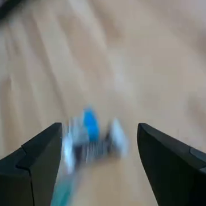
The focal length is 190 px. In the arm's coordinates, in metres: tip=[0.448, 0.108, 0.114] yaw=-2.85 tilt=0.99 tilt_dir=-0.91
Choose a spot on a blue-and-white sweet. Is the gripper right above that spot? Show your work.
Blue-and-white sweet: pixel (90, 137)
Going straight down, the gripper lands at: (148, 167)
Offset right in the picture: about -0.061 m
Offset up in the picture: about 0.039 m
Picture right, in the arm's axes = (cos(yaw), sin(yaw)) = (cos(-2.85), sin(-2.85)) = (-0.958, -0.287)
Picture up, in the arm's axes = (-sin(yaw), cos(yaw)) = (0.287, -0.958)
Move = offset right * picture right + offset up * picture up = -0.061 * (-0.958, -0.287) + 0.039 * (0.287, -0.958) = (0.070, -0.020) m
Target = tip + move = (0.448, 0.108) + (0.070, -0.020) = (0.518, 0.088) m
Distance to move = sqrt(0.070^2 + (-0.020)^2) = 0.073 m
Lined up (within 0.02 m)? 0.073 >= 0.02, so no
